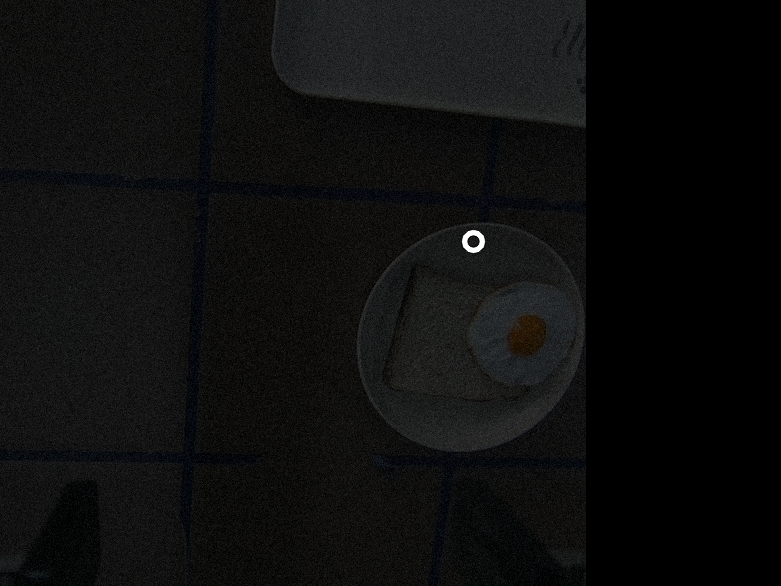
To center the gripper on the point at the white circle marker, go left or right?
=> Right.
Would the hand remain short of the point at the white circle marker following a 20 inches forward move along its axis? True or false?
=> False.
